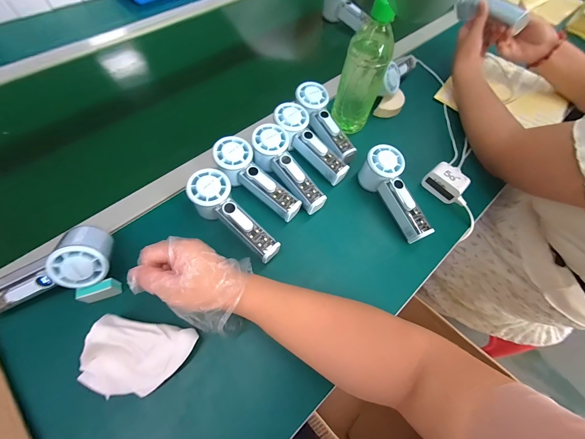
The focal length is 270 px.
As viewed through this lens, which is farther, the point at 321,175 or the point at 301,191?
the point at 321,175

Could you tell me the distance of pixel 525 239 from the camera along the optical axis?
49.1 centimetres

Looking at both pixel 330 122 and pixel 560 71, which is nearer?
pixel 330 122

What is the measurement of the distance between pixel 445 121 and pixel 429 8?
911mm

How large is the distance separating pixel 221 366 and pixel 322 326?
0.141 meters

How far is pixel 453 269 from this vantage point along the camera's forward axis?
627 mm

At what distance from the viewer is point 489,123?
1.633 ft

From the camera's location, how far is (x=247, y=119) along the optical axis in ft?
2.147

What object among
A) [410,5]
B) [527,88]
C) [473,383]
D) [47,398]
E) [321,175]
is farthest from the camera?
[410,5]

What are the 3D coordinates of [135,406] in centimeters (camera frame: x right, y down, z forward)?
(-17.5, 20.8, 29.6)

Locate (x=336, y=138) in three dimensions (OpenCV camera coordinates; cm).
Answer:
(7.3, -13.7, 44.7)

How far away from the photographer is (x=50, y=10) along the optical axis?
2.077 ft

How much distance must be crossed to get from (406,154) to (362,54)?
0.767ft

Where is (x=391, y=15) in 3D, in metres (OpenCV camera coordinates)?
(0.130, -0.268, 0.349)

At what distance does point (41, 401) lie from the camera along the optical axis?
11.27 inches

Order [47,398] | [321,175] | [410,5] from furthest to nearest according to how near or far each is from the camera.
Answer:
1. [410,5]
2. [321,175]
3. [47,398]

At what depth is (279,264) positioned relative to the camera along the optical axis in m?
0.388

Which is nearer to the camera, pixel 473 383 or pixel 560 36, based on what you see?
pixel 473 383

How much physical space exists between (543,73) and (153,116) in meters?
0.893

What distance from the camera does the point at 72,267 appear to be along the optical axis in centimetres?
30.0

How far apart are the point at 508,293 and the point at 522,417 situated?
0.438 metres

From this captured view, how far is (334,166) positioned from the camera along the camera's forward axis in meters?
0.423

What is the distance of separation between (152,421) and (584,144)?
58.2cm
